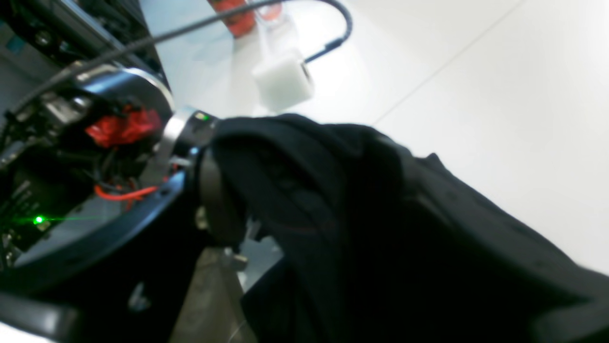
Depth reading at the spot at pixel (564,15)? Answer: 23.5 centimeters
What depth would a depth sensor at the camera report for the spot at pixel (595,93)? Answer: 19.8 centimeters
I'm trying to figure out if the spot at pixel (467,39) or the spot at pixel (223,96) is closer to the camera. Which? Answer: The spot at pixel (467,39)
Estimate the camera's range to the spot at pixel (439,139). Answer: 23.2 centimeters
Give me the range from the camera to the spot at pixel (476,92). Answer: 23.8 centimeters
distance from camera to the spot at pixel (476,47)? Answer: 26.0 centimeters
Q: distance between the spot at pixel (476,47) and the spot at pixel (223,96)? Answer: 33.3 centimeters
